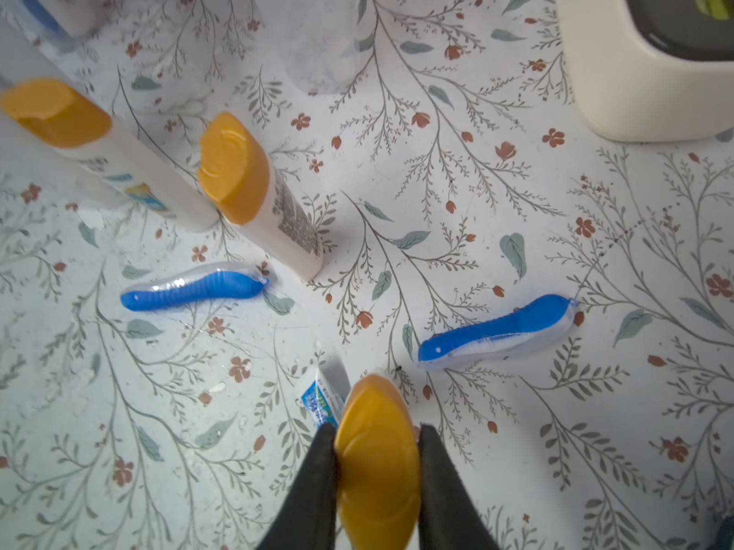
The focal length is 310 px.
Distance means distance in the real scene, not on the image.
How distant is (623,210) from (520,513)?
8.15 inches

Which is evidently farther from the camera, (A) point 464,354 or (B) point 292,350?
(B) point 292,350

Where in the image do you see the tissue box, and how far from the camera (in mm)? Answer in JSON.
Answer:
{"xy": [655, 85], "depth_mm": 183}

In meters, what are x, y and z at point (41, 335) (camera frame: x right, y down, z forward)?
(-0.253, 0.044, 0.249)

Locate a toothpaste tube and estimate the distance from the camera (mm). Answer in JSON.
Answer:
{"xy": [322, 395], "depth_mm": 197}

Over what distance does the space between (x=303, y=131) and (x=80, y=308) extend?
223mm

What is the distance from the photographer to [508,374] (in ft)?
0.665

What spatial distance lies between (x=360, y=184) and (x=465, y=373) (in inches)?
6.15

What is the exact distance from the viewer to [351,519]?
8.6cm

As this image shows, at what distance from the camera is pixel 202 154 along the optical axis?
12.8cm

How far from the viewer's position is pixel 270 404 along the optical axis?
21.6cm

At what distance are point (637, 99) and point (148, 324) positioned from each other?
377 mm

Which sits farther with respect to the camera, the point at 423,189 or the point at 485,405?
the point at 423,189

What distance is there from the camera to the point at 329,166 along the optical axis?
0.260m

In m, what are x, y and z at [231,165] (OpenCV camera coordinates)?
(-0.054, -0.041, 0.125)

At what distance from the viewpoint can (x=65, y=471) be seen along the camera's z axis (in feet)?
0.723

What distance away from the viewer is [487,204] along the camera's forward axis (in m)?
0.235

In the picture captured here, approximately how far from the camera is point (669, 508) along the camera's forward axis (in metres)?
0.174

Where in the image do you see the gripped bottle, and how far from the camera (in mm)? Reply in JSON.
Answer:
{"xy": [377, 476], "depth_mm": 86}

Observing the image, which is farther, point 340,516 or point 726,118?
point 726,118
